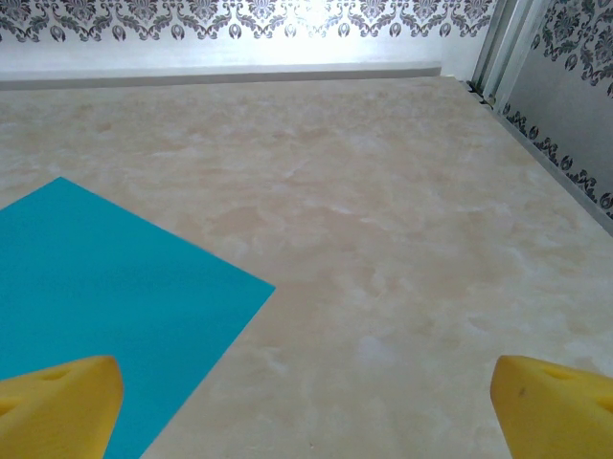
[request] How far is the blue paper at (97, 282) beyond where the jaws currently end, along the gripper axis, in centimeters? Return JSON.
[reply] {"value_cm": 11.4}
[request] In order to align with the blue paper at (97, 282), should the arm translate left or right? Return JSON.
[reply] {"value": "left"}
